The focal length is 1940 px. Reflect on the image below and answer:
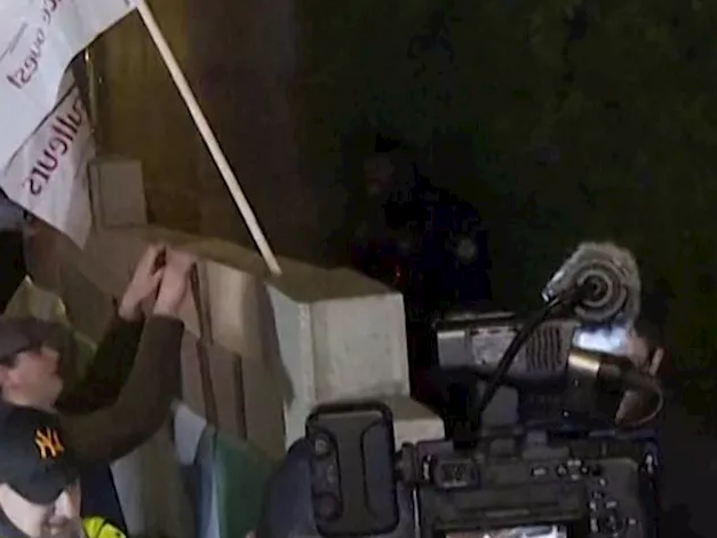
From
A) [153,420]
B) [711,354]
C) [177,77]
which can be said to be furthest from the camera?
[711,354]

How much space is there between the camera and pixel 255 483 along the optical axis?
182 inches

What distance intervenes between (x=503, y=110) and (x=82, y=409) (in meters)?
3.75

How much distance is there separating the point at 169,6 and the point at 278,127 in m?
1.31

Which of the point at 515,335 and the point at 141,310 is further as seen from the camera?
the point at 141,310

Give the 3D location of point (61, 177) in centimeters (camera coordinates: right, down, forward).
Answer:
(-78, -24, 509)

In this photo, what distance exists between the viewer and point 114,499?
16.9 feet

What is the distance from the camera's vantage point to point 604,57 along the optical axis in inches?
347

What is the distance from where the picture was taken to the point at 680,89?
8768mm

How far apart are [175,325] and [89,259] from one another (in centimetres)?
203

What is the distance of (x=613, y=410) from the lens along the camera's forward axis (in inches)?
120

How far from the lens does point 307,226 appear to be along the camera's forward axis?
9524mm

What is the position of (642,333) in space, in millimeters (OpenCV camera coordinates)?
(576, 132, 3975)

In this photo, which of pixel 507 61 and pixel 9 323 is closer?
pixel 9 323

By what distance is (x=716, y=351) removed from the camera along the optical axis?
28.4 feet

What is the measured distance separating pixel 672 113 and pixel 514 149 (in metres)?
0.73

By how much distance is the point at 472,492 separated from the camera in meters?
2.92

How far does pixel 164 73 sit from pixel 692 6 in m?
3.36

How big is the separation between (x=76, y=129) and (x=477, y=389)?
2242mm

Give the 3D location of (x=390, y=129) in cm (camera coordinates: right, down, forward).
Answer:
(15, -65, 907)

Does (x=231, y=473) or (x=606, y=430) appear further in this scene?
(x=231, y=473)

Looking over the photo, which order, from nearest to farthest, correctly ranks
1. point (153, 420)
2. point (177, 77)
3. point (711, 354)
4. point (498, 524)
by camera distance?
point (498, 524) < point (177, 77) < point (153, 420) < point (711, 354)

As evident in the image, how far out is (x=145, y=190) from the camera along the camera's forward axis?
1155 cm
